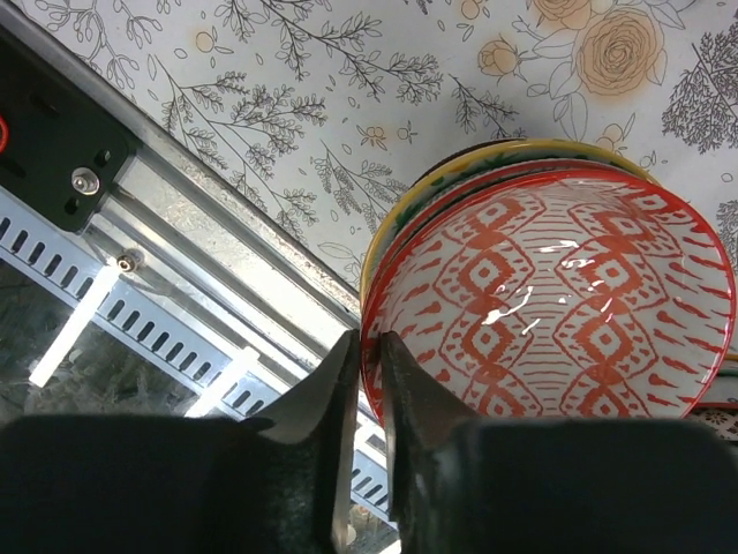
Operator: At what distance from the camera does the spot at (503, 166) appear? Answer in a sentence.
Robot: It's roughly 5.7 inches from the lens.
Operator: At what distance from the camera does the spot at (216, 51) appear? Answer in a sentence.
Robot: It's roughly 8.8 inches from the lens.
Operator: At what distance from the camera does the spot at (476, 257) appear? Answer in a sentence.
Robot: It's roughly 6.9 inches from the lens.
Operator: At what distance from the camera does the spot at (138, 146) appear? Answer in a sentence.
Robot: It's roughly 9.6 inches from the lens.
